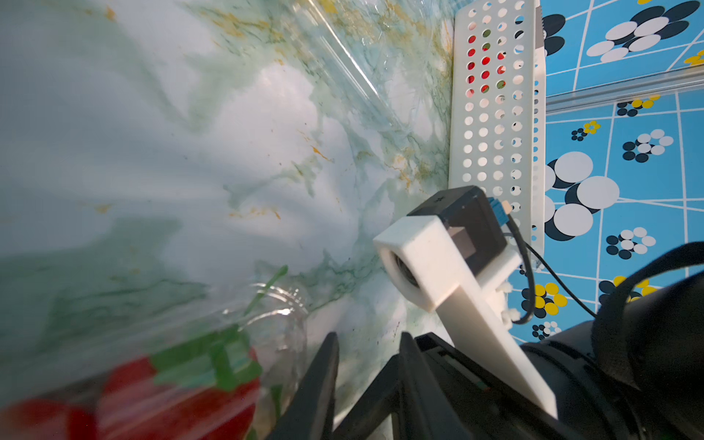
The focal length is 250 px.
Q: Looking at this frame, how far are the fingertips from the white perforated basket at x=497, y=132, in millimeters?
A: 239 mm
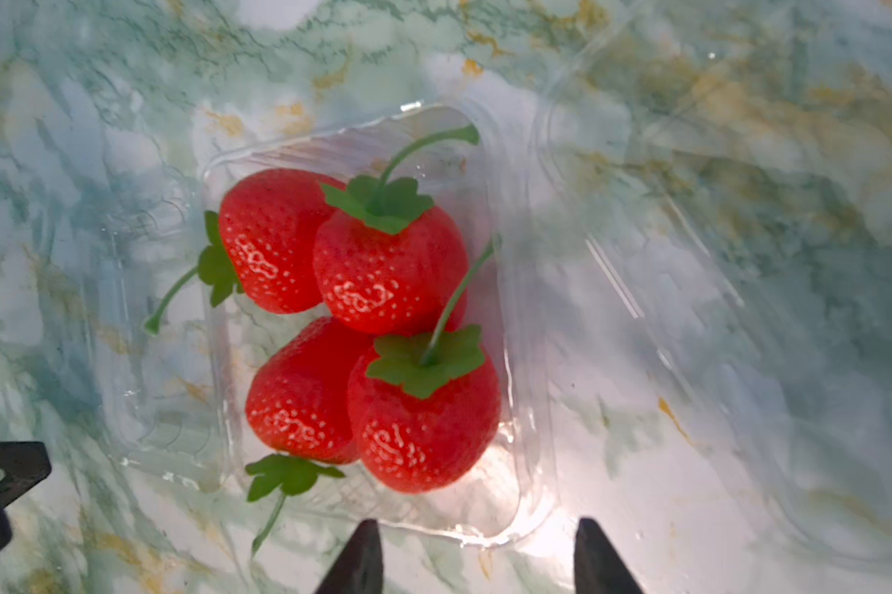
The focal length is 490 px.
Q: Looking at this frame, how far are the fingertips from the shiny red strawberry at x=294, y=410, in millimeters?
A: 58 mm
